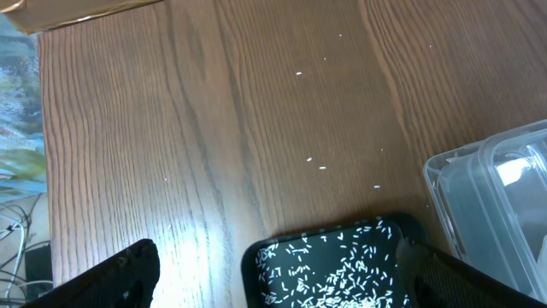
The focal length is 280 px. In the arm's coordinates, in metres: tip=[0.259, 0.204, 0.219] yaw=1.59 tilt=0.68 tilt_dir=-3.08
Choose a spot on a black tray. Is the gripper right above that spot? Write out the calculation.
Black tray: at (308, 269)
Spot straight below the gripper: (279, 227)
Gap right in the picture ≈ 0.033 m
Gap up in the picture ≈ -0.045 m
Picture right, in the arm's axes = (cos(yaw), sin(yaw)) = (cos(1.59), sin(1.59)) = (-0.019, 1.000)
Picture up, in the arm's axes = (-sin(yaw), cos(yaw)) = (-1.000, -0.019)
Move = gap right × picture right + gap up × picture up = 0.033 × (-0.019, 1.000) + (-0.045) × (-1.000, -0.019) = (0.044, 0.034) m
Goal = tip + move = (0.259, 0.204) + (0.044, 0.034) = (0.303, 0.238) m
Length of the move = √(0.044² + 0.034²) = 0.056 m
Lined up (within 0.02 m)? 0.056 ≥ 0.02, so no
